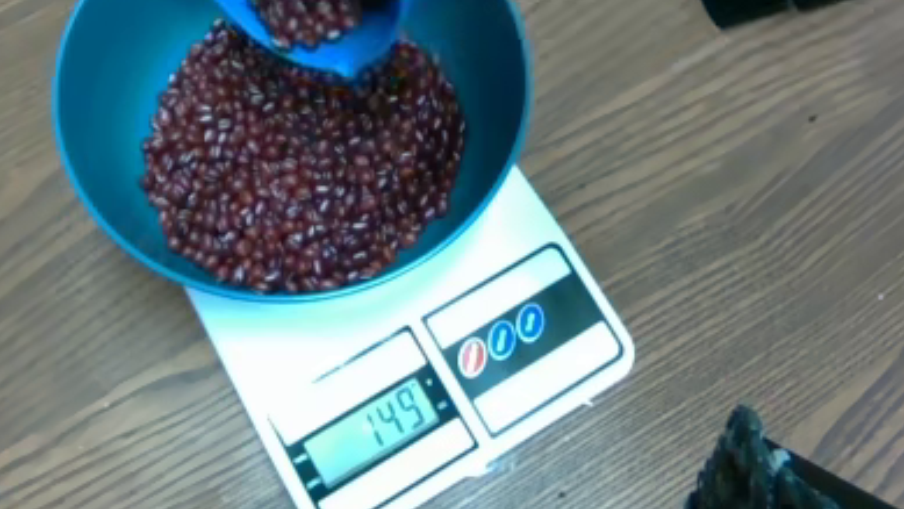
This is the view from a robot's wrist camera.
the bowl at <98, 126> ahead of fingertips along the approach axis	19.7 cm
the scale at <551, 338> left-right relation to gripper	right
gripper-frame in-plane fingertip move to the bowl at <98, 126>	left: 9.7 cm, then down: 2.9 cm
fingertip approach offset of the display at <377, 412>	16.4 cm
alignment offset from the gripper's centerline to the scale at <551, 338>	right: 8.2 cm, then down: 11.8 cm
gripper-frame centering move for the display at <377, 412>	right: 0.9 cm, then down: 13.8 cm
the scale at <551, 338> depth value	31.4 cm
